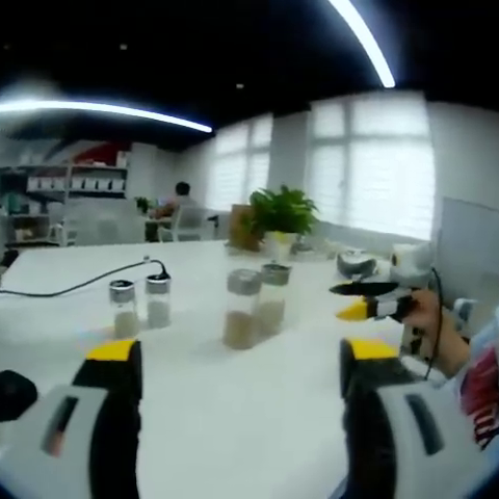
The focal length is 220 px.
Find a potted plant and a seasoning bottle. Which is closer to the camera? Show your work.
Potted plant: pixel (281, 217), depth: about 104.0 cm
Seasoning bottle: pixel (243, 283), depth: about 30.7 cm
Depths: 30.7 < 104.0
Answer: seasoning bottle
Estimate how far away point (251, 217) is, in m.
1.129
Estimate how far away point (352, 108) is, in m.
2.090
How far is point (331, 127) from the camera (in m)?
2.370
